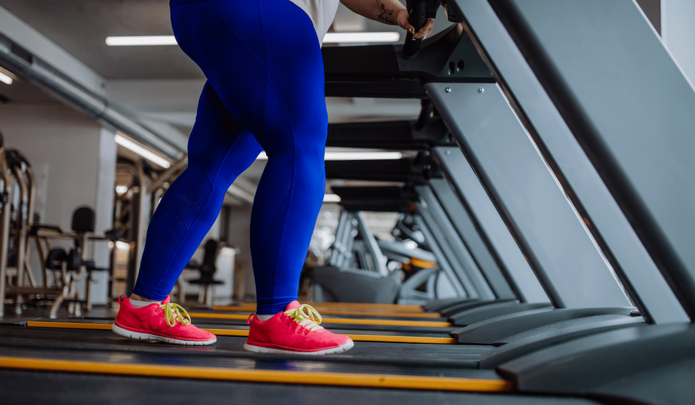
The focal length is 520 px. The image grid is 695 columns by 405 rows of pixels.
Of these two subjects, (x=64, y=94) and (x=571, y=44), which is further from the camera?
(x=64, y=94)

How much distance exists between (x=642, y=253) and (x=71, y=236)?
5.65 meters

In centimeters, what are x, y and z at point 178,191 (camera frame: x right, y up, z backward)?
(-42, 3, -130)

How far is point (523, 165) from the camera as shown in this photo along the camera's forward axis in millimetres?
2174

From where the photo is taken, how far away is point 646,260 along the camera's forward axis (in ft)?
3.49

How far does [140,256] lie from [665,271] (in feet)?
16.0

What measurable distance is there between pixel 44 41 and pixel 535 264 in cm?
717

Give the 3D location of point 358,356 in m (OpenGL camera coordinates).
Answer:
(0.02, -0.33, -1.11)

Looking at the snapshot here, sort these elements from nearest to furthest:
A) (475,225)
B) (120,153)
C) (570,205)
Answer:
(570,205) → (475,225) → (120,153)

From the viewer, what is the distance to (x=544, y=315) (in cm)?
170

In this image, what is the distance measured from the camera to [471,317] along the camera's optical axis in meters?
2.53

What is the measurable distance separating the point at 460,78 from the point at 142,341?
1779 mm

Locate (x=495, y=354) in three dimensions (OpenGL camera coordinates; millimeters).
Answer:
(301, -311, -1064)

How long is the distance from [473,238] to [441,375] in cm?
300

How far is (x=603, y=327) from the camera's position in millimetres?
1057

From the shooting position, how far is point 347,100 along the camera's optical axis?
8.17 meters

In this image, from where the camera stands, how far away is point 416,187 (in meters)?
5.28

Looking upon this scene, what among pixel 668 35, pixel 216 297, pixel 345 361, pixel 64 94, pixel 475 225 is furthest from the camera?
pixel 216 297

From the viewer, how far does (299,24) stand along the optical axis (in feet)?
3.78

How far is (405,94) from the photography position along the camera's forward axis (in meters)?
2.87

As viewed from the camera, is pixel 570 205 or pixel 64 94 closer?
pixel 570 205

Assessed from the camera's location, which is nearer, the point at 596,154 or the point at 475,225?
the point at 596,154

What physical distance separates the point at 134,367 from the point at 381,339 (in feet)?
3.11
